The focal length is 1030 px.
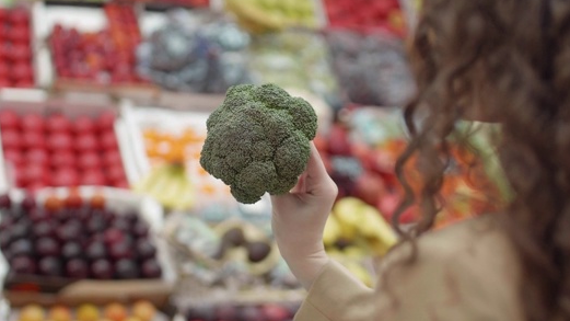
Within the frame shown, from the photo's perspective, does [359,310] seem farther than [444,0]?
Yes

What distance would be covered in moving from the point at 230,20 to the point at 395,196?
1282 millimetres

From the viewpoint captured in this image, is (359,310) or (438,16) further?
(359,310)

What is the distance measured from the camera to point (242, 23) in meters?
4.93

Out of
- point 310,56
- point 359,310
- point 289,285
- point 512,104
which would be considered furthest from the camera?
point 310,56

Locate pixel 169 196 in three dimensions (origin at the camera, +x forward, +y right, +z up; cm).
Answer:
(371, -42, -13)

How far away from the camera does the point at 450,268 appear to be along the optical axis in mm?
979

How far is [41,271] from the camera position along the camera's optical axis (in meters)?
3.15

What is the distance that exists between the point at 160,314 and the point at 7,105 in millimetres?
1307

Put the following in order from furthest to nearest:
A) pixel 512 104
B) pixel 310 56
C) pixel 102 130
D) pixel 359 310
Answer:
pixel 310 56 → pixel 102 130 → pixel 359 310 → pixel 512 104

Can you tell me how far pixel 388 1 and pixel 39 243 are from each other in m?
3.00

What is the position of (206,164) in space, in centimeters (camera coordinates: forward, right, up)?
(157, -12, -1)

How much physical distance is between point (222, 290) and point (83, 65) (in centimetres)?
146

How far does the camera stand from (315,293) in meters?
1.46

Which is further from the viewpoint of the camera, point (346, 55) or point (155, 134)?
point (346, 55)

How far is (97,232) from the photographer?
3380 millimetres

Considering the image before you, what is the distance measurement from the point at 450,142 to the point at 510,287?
159 millimetres

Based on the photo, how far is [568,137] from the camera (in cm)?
94

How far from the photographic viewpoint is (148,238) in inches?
135

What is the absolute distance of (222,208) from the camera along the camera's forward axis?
380 cm

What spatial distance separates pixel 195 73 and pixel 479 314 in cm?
369

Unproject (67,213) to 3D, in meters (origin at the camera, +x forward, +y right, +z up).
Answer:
(3.44, -0.73, -0.18)

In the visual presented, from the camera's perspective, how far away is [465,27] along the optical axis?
100 cm
